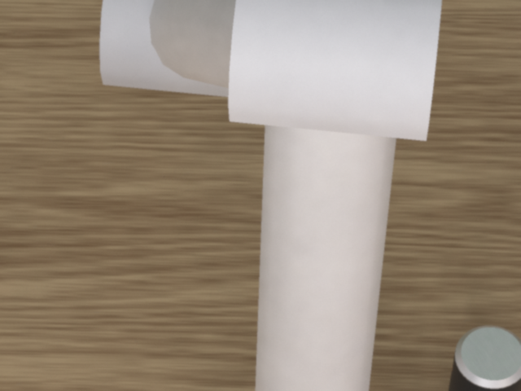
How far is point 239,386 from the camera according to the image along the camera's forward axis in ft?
5.186

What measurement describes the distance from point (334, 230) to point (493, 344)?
0.391 meters

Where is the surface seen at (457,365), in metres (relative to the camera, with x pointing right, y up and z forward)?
(0.143, -0.123, 1.443)

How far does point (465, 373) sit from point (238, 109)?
1.588ft

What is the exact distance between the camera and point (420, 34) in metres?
0.986

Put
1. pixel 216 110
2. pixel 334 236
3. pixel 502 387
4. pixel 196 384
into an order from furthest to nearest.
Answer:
pixel 216 110 → pixel 196 384 → pixel 502 387 → pixel 334 236

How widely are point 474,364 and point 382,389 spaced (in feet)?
0.511

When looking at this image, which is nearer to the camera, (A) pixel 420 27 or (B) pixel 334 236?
(A) pixel 420 27

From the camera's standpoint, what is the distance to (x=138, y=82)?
1.289m

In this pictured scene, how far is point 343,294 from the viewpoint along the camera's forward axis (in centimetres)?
113.6

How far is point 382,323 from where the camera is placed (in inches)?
63.63

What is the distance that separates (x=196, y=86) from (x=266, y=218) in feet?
0.623

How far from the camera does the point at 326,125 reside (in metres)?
1.021

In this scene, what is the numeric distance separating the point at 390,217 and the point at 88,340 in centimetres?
27.7

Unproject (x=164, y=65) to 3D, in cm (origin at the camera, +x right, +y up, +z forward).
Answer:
(-6.1, 8.3, 127.0)

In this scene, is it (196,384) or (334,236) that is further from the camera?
(196,384)

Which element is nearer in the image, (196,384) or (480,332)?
(480,332)

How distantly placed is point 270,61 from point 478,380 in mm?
508

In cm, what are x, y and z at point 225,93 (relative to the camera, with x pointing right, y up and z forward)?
(-2.3, 6.6, 128.9)

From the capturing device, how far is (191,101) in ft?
5.732

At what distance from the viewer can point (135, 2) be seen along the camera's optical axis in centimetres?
125.9

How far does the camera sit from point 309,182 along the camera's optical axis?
106.5 centimetres

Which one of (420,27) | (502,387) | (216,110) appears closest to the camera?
(420,27)
